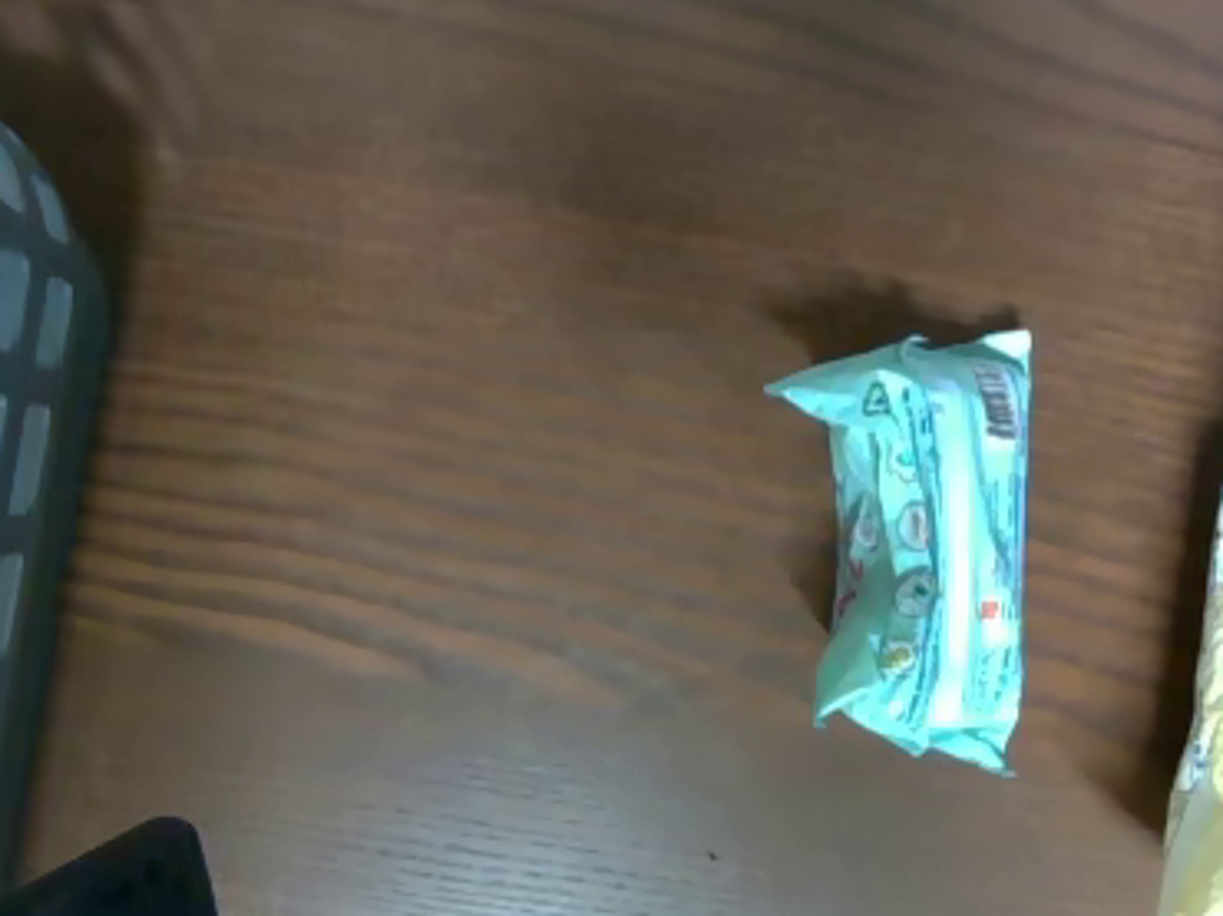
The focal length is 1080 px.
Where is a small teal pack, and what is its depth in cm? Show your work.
Pixel: (920, 405)
Endpoints: (899, 345), (899, 742)
Span in the image = 742 - 345 = 397 px
Actual span ~ 10.6 cm
Distance = focal length * actual span / span in the image = 1080 * 10.6 / 397 = 28.8 cm
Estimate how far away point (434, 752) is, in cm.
31.0
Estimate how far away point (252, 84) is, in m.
0.32
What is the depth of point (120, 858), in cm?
8.6
